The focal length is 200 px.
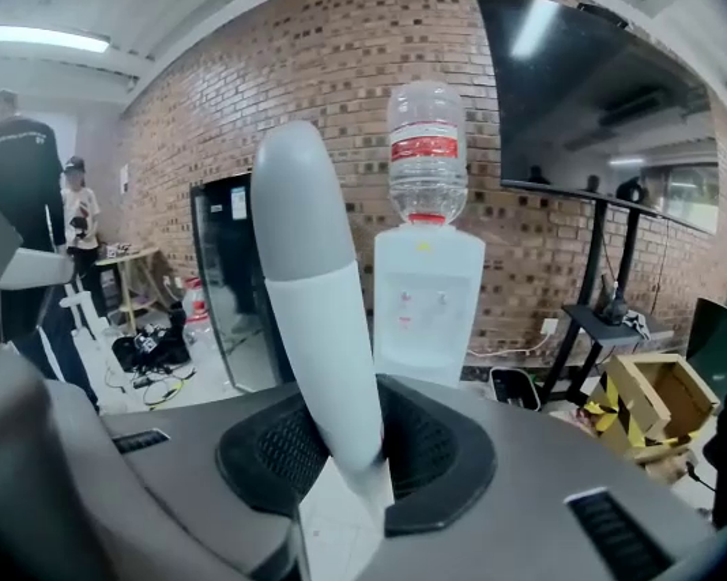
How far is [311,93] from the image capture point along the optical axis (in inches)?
30.17

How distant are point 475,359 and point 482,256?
2.765 feet

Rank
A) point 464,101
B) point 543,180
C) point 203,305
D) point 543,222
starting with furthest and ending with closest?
point 203,305 → point 543,222 → point 464,101 → point 543,180

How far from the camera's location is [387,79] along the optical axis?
67.8cm

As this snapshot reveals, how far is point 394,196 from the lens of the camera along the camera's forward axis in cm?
61.7

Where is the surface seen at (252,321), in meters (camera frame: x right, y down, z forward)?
(-0.459, 0.138, 0.796)

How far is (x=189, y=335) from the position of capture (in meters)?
0.908

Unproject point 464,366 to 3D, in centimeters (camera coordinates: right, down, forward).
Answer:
(58.9, 45.4, 111.9)

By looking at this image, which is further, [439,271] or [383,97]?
[383,97]

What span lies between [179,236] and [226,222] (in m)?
1.257

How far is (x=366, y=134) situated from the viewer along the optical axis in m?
0.806

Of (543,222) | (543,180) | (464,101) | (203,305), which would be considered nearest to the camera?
(543,180)

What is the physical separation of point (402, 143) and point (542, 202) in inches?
30.14

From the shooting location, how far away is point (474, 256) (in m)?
0.521

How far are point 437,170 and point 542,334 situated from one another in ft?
3.654

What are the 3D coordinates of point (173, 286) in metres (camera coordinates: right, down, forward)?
(-1.862, 0.008, 1.592)

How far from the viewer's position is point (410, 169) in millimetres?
528

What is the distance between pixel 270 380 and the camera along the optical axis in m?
0.914

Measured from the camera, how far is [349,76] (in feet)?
2.302

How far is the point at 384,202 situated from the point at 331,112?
54.1 cm

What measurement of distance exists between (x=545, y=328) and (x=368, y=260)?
1.079 meters

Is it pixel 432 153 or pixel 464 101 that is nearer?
pixel 432 153

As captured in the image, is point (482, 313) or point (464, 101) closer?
point (464, 101)
